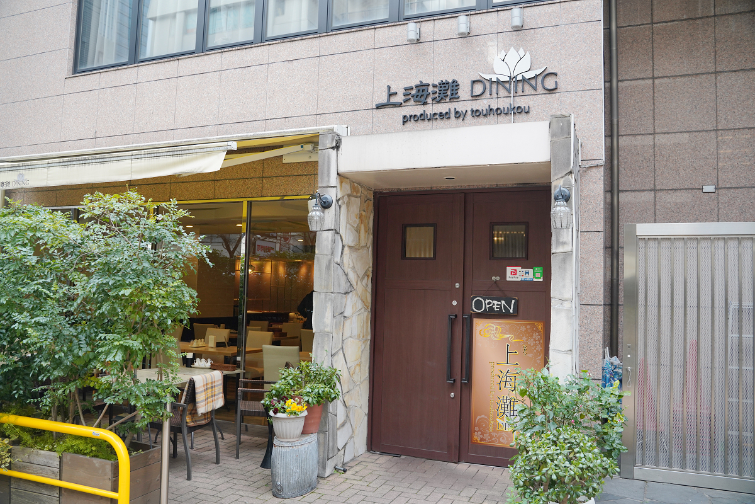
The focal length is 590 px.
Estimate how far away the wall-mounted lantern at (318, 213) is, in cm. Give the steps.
Edge pixels: (326, 194), (311, 231)
True size ≈ 32.6 cm
Size in the image = √((326 - 311)² + (231 - 194)²) = 40 px
Depth = focal length × true size / size in the image = 590 × 32.6 / 40 = 480.9 cm
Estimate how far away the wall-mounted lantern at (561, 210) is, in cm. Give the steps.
Edge pixels: (561, 185), (561, 229)
True size ≈ 30.2 cm
Size in the image = 229 - 185 = 44 px
Depth = focal length × true size / size in the image = 590 × 30.2 / 44 = 405.0 cm
